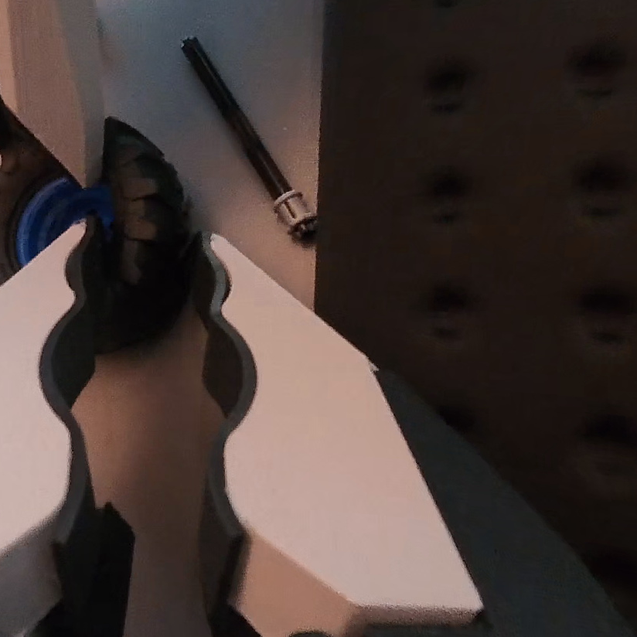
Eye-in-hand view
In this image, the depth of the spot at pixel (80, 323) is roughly 10.2 cm.
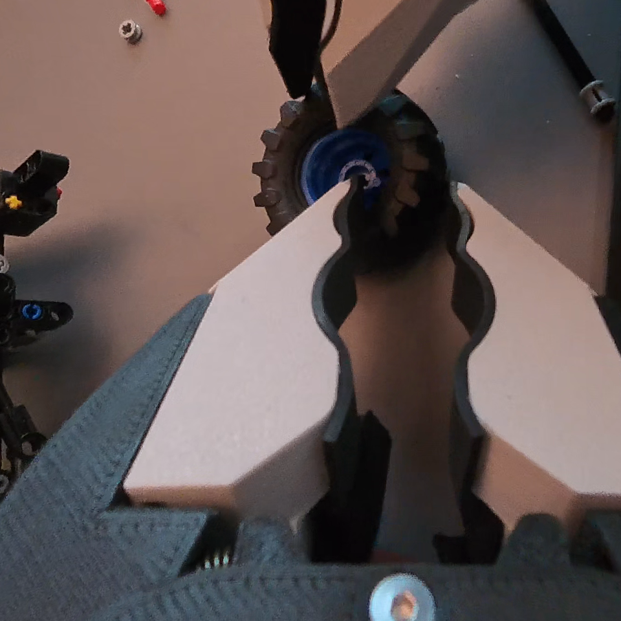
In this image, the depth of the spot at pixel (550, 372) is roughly 7.5 cm.
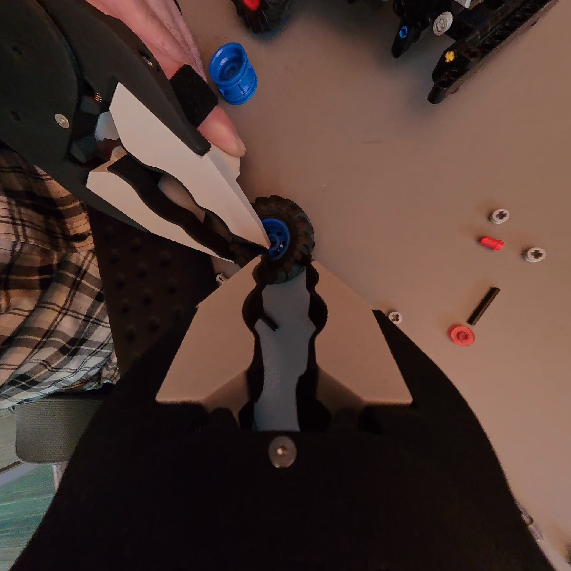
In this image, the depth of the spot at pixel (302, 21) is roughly 17.8 cm.
